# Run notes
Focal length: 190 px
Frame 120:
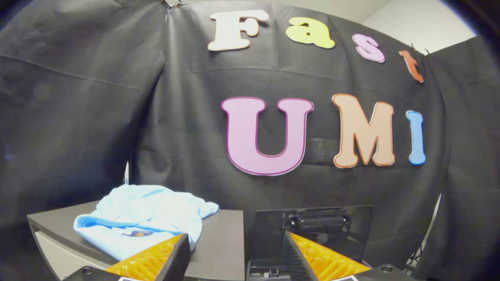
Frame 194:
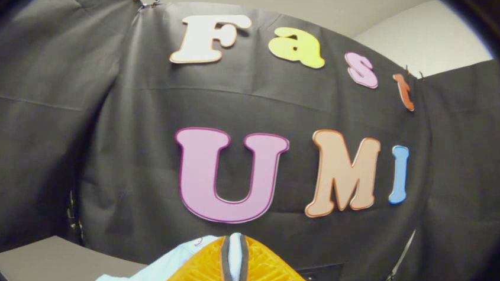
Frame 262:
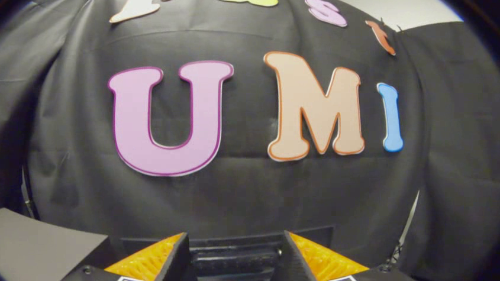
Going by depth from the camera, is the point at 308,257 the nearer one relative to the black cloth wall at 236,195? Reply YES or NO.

YES

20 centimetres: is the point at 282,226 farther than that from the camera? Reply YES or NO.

YES

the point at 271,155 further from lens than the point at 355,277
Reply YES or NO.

YES

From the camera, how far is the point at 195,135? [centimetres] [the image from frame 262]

That's 41.0 centimetres.

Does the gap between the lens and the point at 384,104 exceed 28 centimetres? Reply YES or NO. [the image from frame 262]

YES

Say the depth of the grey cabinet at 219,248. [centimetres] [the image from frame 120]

Estimated at 21.0 centimetres.

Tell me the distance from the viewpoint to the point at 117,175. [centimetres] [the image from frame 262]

Around 36.7 centimetres.

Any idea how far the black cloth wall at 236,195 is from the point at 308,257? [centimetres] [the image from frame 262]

About 34.3 centimetres apart.

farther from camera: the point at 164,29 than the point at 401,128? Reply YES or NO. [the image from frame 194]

NO

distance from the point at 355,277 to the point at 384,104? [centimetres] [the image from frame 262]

~68.6 centimetres

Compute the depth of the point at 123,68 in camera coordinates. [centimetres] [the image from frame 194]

About 47.5 centimetres.

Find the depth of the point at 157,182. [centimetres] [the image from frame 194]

47.0 centimetres from the camera.

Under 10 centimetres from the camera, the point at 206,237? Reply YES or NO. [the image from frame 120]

NO

